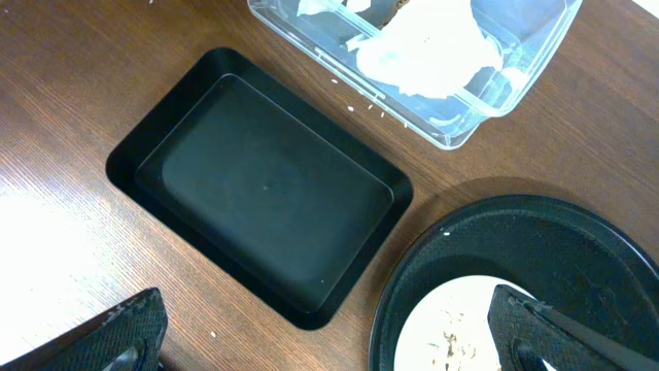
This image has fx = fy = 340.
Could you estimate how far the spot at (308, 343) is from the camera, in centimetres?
34.6 centimetres.

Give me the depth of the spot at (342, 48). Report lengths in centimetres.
I'd estimate 39.2 centimetres.

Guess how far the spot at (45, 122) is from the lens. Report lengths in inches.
The depth is 14.6 inches.

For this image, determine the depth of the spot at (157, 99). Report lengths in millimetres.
The depth is 388 millimetres.

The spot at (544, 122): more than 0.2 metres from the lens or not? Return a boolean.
true

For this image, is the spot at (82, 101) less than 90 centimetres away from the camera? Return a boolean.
true

